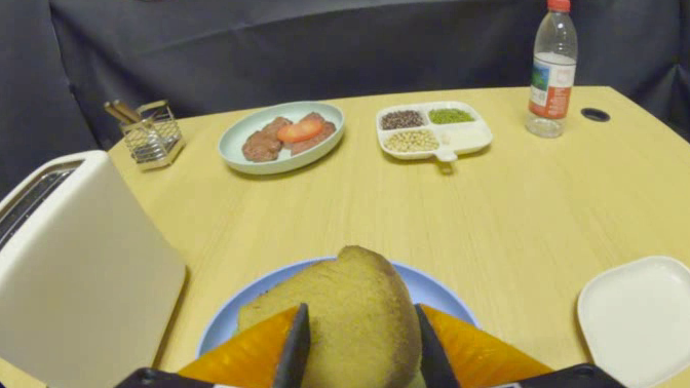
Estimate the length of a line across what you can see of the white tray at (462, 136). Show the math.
Real size ≈ 16.7 cm
Opposite edges: (377, 131), (491, 131)
Size in the image = 491 - 377 = 114 px
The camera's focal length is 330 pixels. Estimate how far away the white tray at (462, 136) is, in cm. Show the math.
Depth = focal length * real size / size in the image = 330 * 16.7 / 114 = 48.3 cm
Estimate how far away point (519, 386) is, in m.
0.060
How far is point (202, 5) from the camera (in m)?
0.623
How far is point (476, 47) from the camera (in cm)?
69.8
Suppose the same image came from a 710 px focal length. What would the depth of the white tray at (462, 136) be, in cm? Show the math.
Depth = focal length * real size / size in the image = 710 * 16.7 / 114 = 104.0 cm
